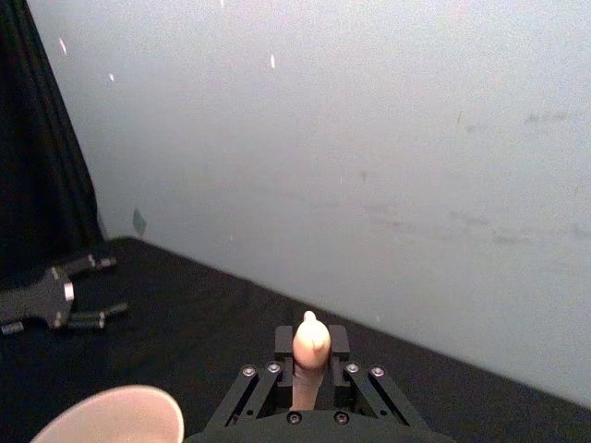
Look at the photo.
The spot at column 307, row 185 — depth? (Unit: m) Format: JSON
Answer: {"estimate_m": 0.502}
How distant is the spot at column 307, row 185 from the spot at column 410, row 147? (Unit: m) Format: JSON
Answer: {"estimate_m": 0.156}
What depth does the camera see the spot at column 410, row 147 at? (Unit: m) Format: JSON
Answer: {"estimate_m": 0.394}
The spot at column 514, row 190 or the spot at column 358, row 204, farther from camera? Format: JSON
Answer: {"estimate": "spot at column 358, row 204"}
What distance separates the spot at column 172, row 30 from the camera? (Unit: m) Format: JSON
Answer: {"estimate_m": 0.566}
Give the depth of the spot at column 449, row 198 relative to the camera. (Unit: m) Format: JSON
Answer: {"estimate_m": 0.387}
